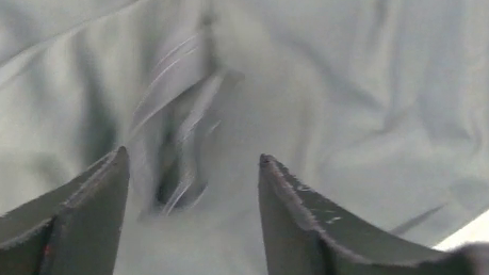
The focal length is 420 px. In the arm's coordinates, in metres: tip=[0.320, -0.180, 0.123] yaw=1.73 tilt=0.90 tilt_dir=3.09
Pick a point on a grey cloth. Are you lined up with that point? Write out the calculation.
Grey cloth: at (373, 5)
Where the gripper would land if it went straight down: (155, 139)
Error right in the image ~ 0.145 m
Error up in the image ~ 0.089 m
Image right, in the arm's axes = (cos(yaw), sin(yaw)) = (cos(1.73), sin(1.73)) = (-0.159, 0.987)
Image up, in the arm's axes = (-sin(yaw), cos(yaw)) = (-0.987, -0.159)
Move = error right * image right + error up * image up = 0.145 * (-0.159, 0.987) + 0.089 * (-0.987, -0.159) = (-0.111, 0.129) m
Target = tip + move = (0.320, -0.180) + (-0.111, 0.129) = (0.209, -0.051) m
Distance to move = sqrt((-0.111)**2 + 0.129**2) = 0.170 m
Lined up (within 0.02 m)? 0.170 >= 0.02, so no
